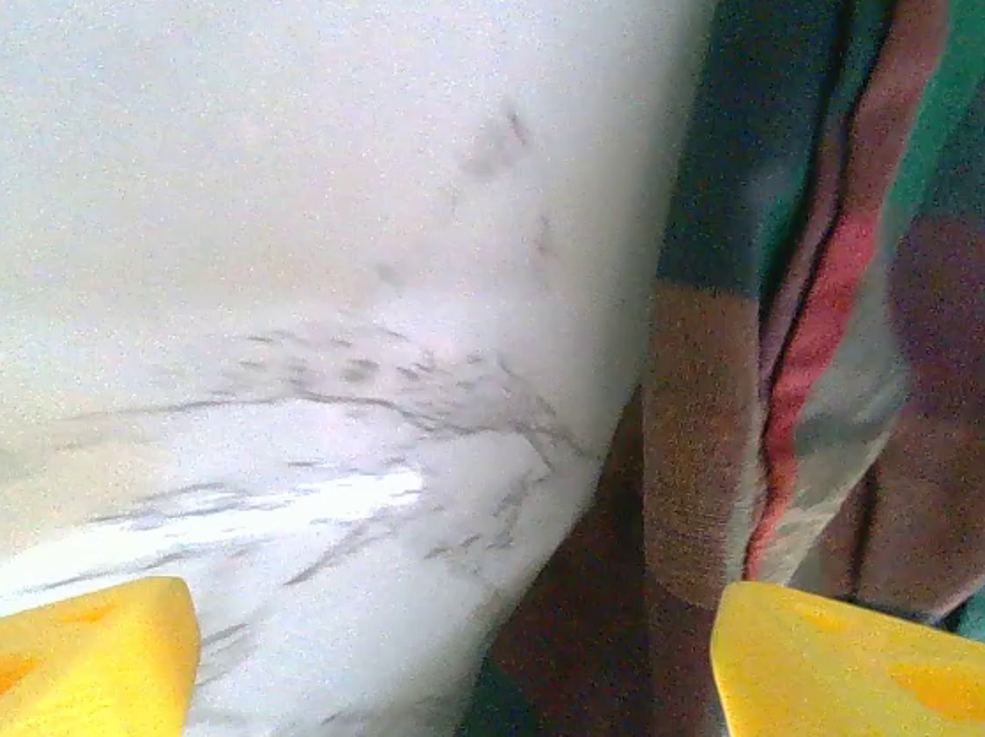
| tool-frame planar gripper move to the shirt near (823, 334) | 6.8 centimetres to the right and 2.0 centimetres up |
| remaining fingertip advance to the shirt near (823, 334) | 5.1 centimetres |
